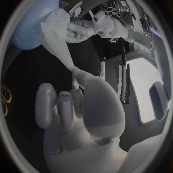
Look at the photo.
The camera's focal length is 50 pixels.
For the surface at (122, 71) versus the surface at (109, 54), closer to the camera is the surface at (122, 71).
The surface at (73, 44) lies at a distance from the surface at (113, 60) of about 2.15m.
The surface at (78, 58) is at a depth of 1.09m.
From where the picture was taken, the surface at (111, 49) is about 2.09m away.
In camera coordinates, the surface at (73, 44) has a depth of 0.98m.
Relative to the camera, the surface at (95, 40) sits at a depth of 2.03m.
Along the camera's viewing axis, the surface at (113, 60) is 2.17m out.
